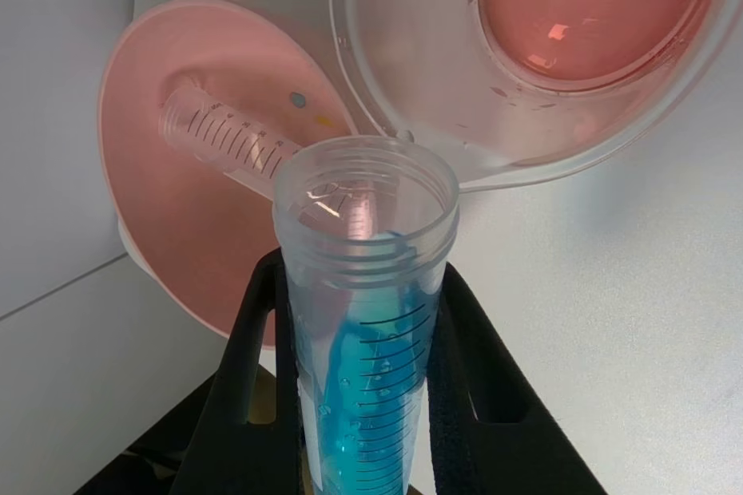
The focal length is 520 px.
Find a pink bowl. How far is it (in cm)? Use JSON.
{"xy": [202, 42], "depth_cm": 22.6}
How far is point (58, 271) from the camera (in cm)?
38.1
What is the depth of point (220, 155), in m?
0.24
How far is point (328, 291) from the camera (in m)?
0.10
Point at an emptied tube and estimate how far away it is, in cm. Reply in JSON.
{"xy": [209, 130], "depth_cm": 23.8}
